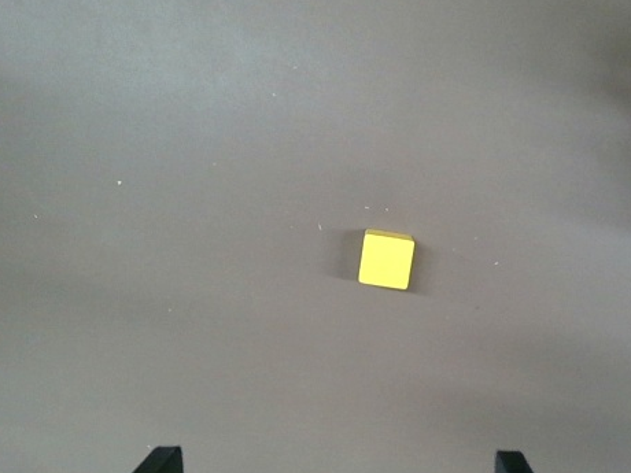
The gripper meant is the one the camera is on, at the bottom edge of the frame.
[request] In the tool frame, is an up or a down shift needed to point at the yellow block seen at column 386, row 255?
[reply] Move the gripper up.
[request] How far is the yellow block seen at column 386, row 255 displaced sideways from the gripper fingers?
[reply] Approximately 2 cm to the right.
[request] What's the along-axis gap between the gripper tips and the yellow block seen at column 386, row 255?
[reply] Roughly 36 cm.
